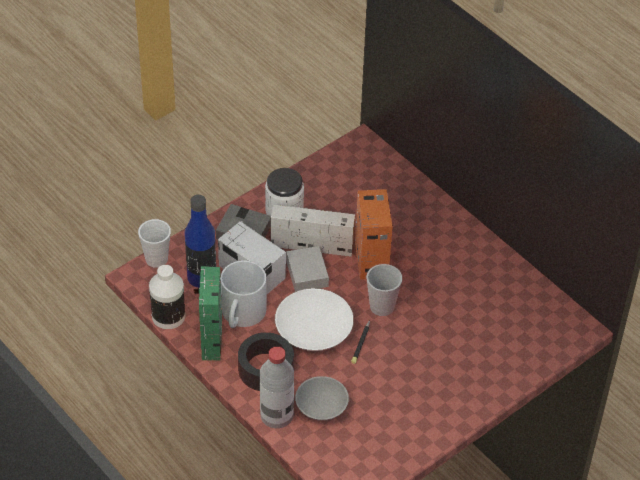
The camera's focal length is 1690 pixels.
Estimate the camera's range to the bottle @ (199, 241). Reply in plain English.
It's roughly 10.9 feet from the lens.

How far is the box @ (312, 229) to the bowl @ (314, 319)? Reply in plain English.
I'd say 0.6 feet.

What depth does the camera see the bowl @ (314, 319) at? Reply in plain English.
Maybe 11.1 feet.

